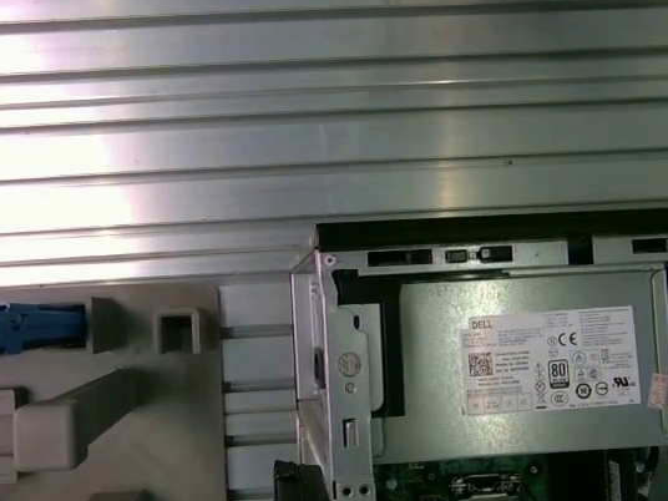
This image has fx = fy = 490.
How long is the white sticker at pixel x=558, y=359, as best you can tell? (Unit: cm) Digits only. 7.6
Give me the depth of the white sticker at pixel x=558, y=359. (Unit: cm) Digits only. 21.0
What's the actual width across the white sticker at pixel x=558, y=359? (Unit: cm) Digits only. 4.1
